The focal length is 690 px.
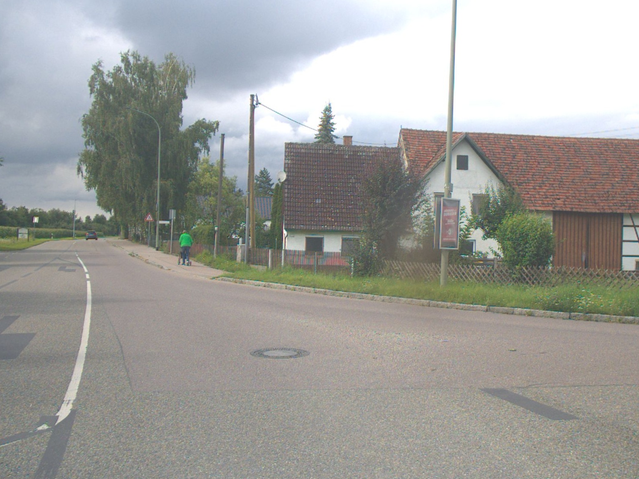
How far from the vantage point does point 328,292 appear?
17.9 m

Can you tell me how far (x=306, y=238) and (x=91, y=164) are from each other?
124 feet

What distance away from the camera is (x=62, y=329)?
11321 mm

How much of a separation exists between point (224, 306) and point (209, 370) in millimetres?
6856

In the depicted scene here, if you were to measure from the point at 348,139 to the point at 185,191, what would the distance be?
32.6 metres

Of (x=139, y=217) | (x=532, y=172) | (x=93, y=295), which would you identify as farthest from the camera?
(x=139, y=217)

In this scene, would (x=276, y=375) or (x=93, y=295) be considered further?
(x=93, y=295)

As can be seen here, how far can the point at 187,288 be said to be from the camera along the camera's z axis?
19.5 meters

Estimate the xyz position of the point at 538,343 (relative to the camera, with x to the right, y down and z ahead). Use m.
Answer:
(3.15, 1.42, 9.85)

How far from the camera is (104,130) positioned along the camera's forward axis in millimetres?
67765

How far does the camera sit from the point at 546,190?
40.8m

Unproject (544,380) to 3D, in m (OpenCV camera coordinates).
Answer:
(2.43, 1.45, 7.43)

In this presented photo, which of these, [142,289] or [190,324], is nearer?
[190,324]

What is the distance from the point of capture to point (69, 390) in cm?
691

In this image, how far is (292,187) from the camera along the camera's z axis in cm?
4100

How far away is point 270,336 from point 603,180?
36.6 metres

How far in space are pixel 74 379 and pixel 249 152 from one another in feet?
90.8

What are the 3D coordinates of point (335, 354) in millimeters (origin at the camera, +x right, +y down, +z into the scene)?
(206, 1423, 8953)

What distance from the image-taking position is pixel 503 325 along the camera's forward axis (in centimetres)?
1189

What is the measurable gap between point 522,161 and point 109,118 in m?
41.0

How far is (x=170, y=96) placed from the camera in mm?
71191

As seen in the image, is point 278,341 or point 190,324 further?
point 190,324

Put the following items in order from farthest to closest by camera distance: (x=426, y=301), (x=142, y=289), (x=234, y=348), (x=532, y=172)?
(x=532, y=172), (x=142, y=289), (x=426, y=301), (x=234, y=348)
